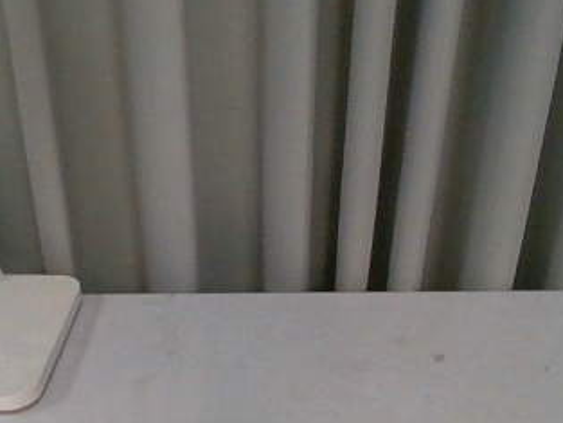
(1) how far away is the point at column 454, row 386 from the point at column 80, row 125
I need it in m.
Solution: 0.351 m
(2) Checking: how far is the point at column 164, row 63 from the point at column 274, row 254 in m?
Solution: 0.184 m
(3) Looking at this photo, what's the depth of the point at column 274, row 254 in m?
Solution: 0.618 m
(4) Taking depth into account, what's the distance between the point at column 2, row 382 and the point at column 259, row 72 in m?
Solution: 0.297 m
(5) I want to know how far the point at column 454, row 386 is from the camera. I need it in m.
Solution: 0.485 m
(6) Compute the depth of the point at column 259, row 72 in camera coordinates. I need it in m.
Solution: 0.567 m
(7) Camera-to-point at column 125, row 112 range in m?
Solution: 0.581 m
(8) Tell me the distance from the camera to the point at column 2, row 382. I need it in m.
Solution: 0.447 m
